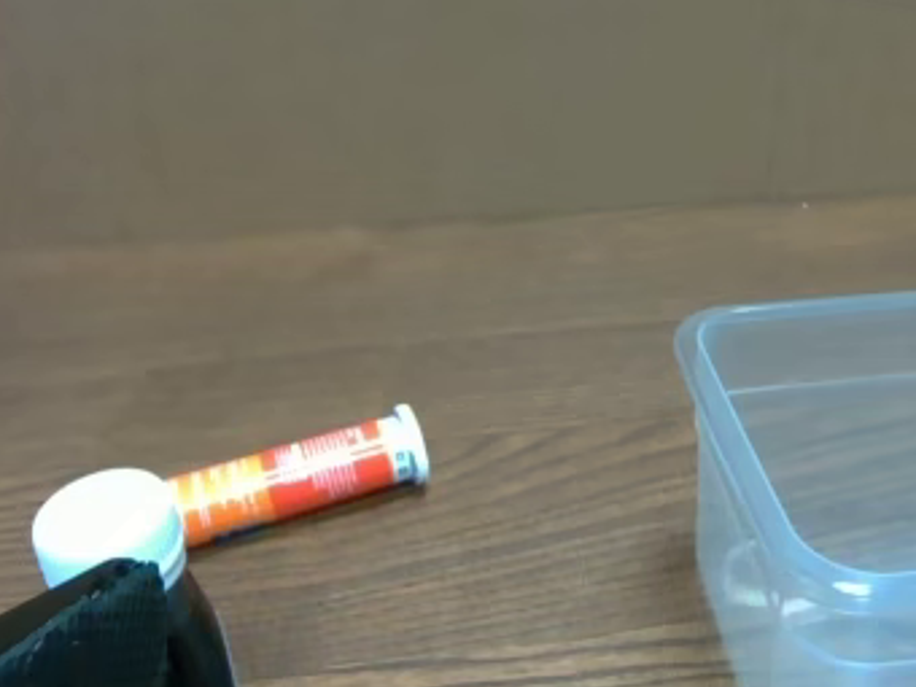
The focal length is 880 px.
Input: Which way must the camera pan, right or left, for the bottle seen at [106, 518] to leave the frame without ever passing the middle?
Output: right
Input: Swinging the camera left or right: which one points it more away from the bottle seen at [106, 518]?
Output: right
